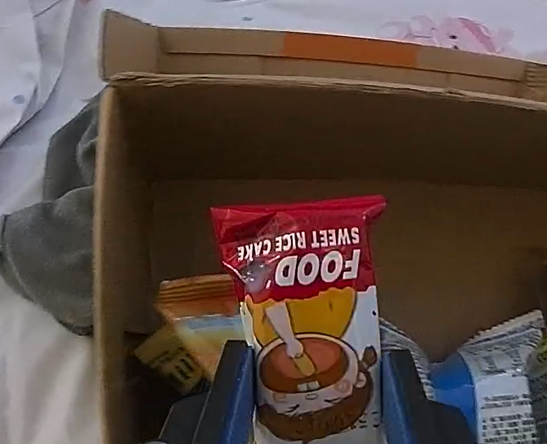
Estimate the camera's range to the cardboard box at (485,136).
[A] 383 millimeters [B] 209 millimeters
B
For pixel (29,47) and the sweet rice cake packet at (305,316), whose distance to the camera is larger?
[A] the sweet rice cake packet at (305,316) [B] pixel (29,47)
B
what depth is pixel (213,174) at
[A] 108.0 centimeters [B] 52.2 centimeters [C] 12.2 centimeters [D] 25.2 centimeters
D
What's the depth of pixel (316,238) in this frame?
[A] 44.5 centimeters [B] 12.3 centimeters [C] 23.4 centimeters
B
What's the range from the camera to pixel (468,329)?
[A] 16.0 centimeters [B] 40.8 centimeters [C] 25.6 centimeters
C
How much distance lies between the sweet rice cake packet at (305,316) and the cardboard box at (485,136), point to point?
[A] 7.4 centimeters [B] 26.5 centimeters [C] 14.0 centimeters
C
